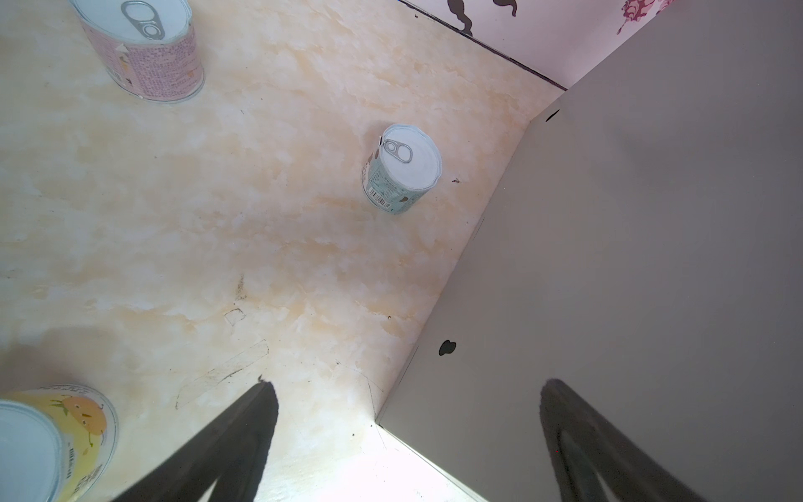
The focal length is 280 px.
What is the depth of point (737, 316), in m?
0.102
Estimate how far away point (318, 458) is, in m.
0.239
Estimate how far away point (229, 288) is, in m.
0.245
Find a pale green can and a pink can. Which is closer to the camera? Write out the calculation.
Pale green can: pixel (402, 170), depth ≈ 29.0 cm
Pink can: pixel (147, 57), depth ≈ 22.3 cm
Compare the depths: 22.3 < 29.0
Answer: pink can
